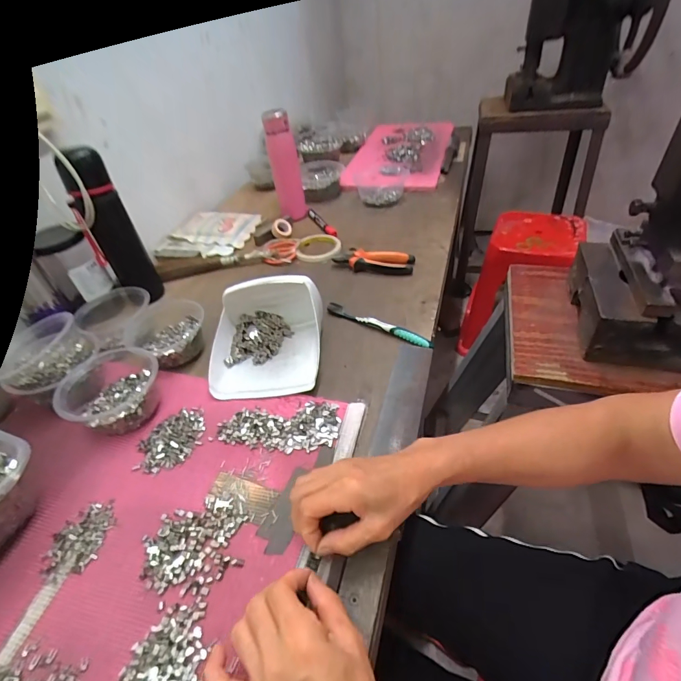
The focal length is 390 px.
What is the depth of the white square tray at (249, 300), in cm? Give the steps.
Opposite edges: (265, 277), (265, 398)
True span across the view ≈ 16.9 cm
Apparent span = 398 − 277 = 121 px
Distance from the camera = focal length × true span / apparent span = 390 × 16.9 / 121 = 54.5 cm
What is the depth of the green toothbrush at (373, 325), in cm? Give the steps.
Opposite edges: (327, 306), (433, 345)
True span across the view ≈ 17.4 cm
Apparent span = √((433 − 327)² + (345 − 306)²) = 113 px
Distance from the camera = focal length × true span / apparent span = 390 × 17.4 / 113 = 60.1 cm
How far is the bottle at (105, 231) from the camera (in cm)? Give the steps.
Opposite edges: (74, 147), (152, 301)
True span across the view ≈ 28.1 cm
Apparent span = √((152 − 74)² + (301 − 147)²) = 173 px
Distance from the camera = focal length × true span / apparent span = 390 × 28.1 / 173 = 63.3 cm
